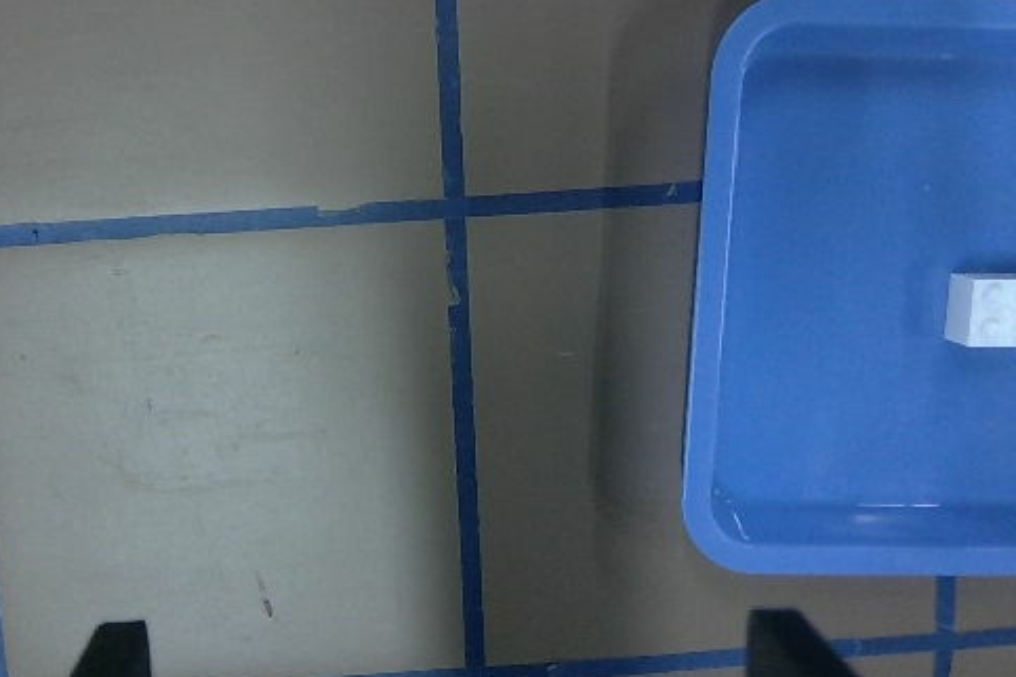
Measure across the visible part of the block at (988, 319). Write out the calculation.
Actual span ~ 3.5 cm
Edges: (988, 274), (988, 347)
Span in pixels = 347 - 274 = 73 px
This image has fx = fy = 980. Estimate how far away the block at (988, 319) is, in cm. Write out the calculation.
Depth = focal length * actual span / span in pixels = 980 * 3.5 / 73 = 47.0 cm
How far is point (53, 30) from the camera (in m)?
0.441
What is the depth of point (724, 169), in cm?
42.4
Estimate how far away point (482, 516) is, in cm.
48.1
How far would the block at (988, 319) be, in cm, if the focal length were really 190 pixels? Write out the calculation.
Depth = focal length * actual span / span in pixels = 190 * 3.5 / 73 = 9.1 cm
